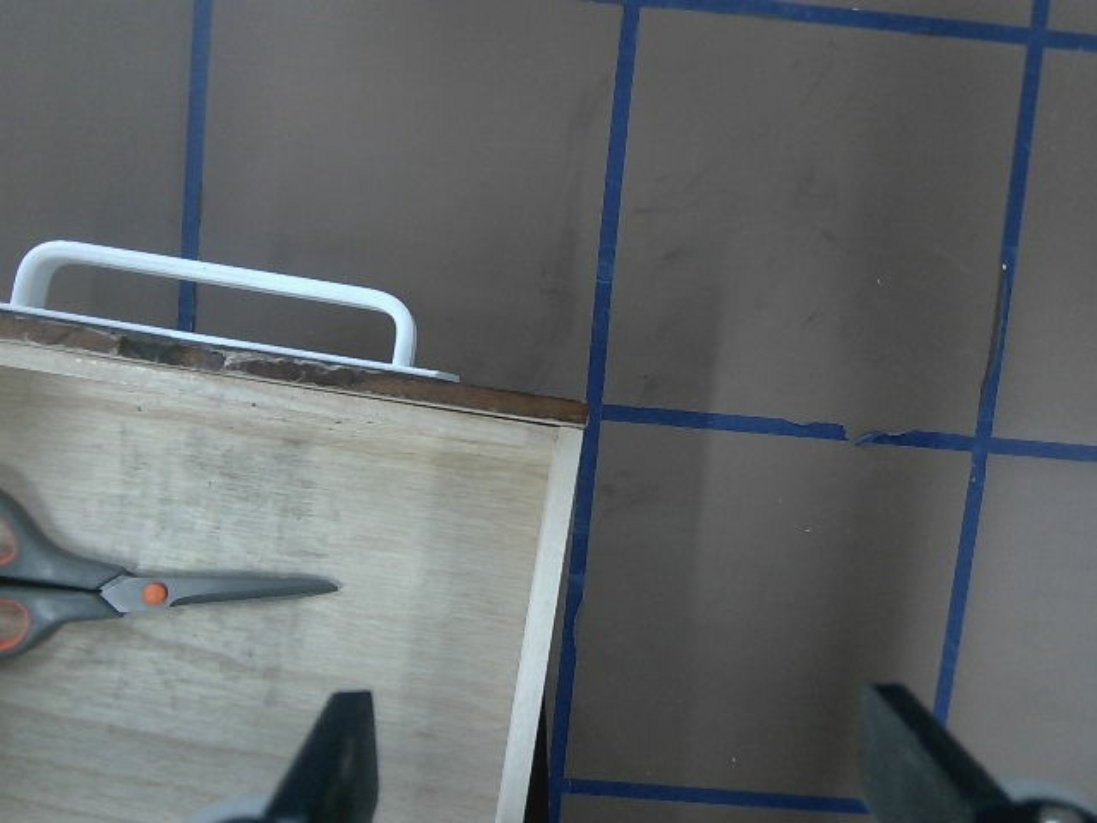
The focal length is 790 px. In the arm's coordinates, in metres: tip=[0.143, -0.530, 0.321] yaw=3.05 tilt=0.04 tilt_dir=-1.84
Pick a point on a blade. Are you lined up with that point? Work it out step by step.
Blade: pixel (127, 592)
Where the gripper would land: (569, 479)
Gap right in the image ≈ -0.194 m
Gap up in the image ≈ -0.026 m
Image right, in the arm's axes = (cos(yaw), sin(yaw)) = (cos(3.05), sin(3.05)) = (-0.996, 0.091)
Image up, in the arm's axes = (-sin(yaw), cos(yaw)) = (-0.091, -0.996)
Move = gap right × image right + gap up × image up = -0.194 × (-0.996, 0.091) + (-0.026) × (-0.091, -0.996) = (0.196, 0.008) m
Target = tip + move = (0.143, -0.530) + (0.196, 0.008) = (0.339, -0.522) m
Length of the move = √(0.196² + 0.008²) = 0.196 m
Lined up (within 0.02 m)? 0.196 ≥ 0.02, so no
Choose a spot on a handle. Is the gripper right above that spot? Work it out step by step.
Handle: pixel (52, 256)
Where the gripper would land: (569, 479)
Gap right in the image ≈ -0.216 m
Gap up in the image ≈ 0.118 m
Image right, in the arm's axes = (cos(yaw), sin(yaw)) = (cos(3.05), sin(3.05)) = (-0.996, 0.091)
Image up, in the arm's axes = (-sin(yaw), cos(yaw)) = (-0.091, -0.996)
Move = gap right × image right + gap up × image up = -0.216 × (-0.996, 0.091) + 0.118 × (-0.091, -0.996) = (0.204, -0.137) m
Target = tip + move = (0.143, -0.530) + (0.204, -0.137) = (0.347, -0.667) m
Length of the move = √(0.204² + (-0.137)²) = 0.246 m
Lined up (within 0.02 m)? 0.246 ≥ 0.02, so no
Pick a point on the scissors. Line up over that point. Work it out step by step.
Scissors: pixel (52, 587)
Where the gripper would land: (569, 479)
Gap right in the image ≈ -0.226 m
Gap up in the image ≈ -0.023 m
Image right, in the arm's axes = (cos(yaw), sin(yaw)) = (cos(3.05), sin(3.05)) = (-0.996, 0.091)
Image up, in the arm's axes = (-sin(yaw), cos(yaw)) = (-0.091, -0.996)
Move = gap right × image right + gap up × image up = -0.226 × (-0.996, 0.091) + (-0.023) × (-0.091, -0.996) = (0.227, 0.002) m
Target = tip + move = (0.143, -0.530) + (0.227, 0.002) = (0.370, -0.528) m
Length of the move = √(0.227² + 0.002²) = 0.227 m
Lined up before the move (within 0.02 m)? 0.227 ≥ 0.02, so no
